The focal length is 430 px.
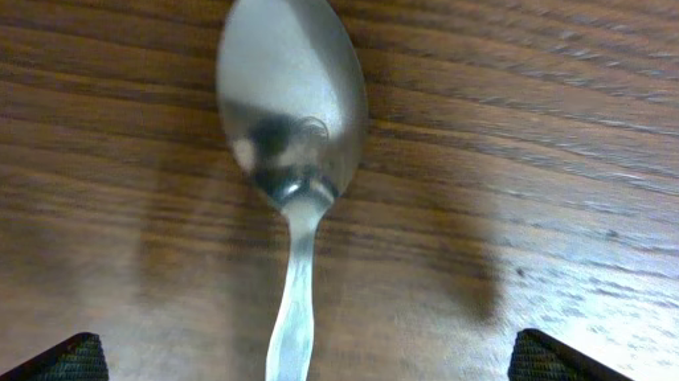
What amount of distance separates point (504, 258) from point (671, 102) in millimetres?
44

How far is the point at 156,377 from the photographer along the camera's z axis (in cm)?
11.1

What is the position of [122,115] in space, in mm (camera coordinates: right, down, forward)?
(-45, -16, 87)

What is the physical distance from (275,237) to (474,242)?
4.4 centimetres

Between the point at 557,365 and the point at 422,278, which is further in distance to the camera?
the point at 422,278

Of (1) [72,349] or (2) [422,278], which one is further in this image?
(2) [422,278]

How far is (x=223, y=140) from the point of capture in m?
0.089

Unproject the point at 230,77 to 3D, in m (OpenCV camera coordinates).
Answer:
(-0.020, -0.020, 0.077)

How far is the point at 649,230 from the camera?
96 millimetres

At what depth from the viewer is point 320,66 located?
0.251 feet

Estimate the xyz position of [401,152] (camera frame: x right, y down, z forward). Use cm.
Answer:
(1.3, -0.8, 9.0)

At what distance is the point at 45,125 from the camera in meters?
0.088

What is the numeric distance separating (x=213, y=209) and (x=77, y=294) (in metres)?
0.044

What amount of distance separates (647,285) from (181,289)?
108 millimetres

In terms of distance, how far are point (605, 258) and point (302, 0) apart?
8.5 centimetres

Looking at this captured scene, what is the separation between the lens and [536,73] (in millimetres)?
85

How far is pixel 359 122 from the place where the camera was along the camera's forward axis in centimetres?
8.3

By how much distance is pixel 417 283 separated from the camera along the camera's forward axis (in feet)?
0.331

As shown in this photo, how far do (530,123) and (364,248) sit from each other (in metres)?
0.043

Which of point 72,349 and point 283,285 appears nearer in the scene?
point 72,349

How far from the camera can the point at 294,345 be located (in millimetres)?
98
